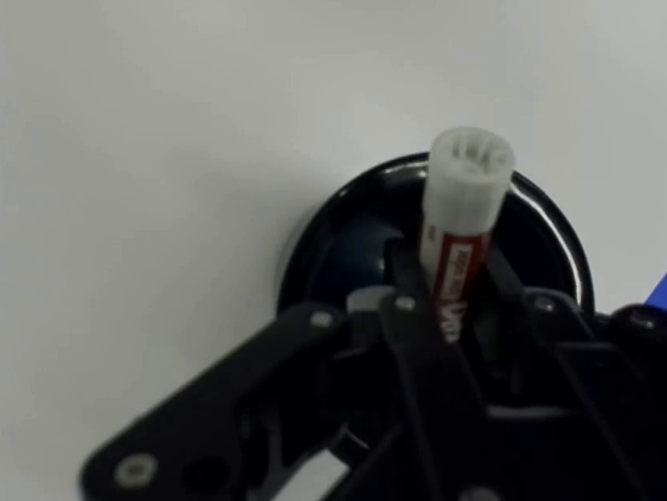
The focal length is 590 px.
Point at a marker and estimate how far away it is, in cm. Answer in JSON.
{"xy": [467, 192], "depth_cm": 13.0}
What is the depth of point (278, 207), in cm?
27.4
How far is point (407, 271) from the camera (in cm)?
14.5
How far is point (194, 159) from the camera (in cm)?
26.9
